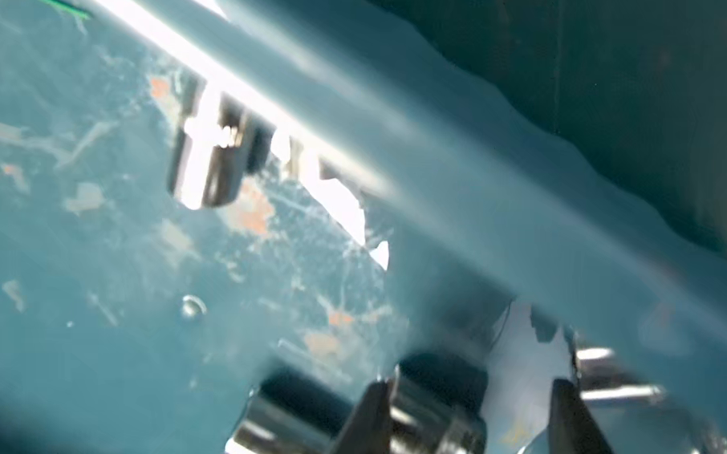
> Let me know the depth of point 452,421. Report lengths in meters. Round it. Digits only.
0.11
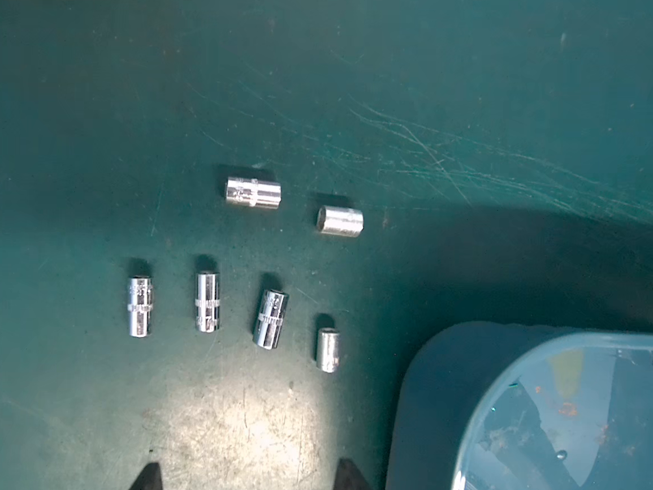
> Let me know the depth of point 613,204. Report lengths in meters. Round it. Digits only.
0.25
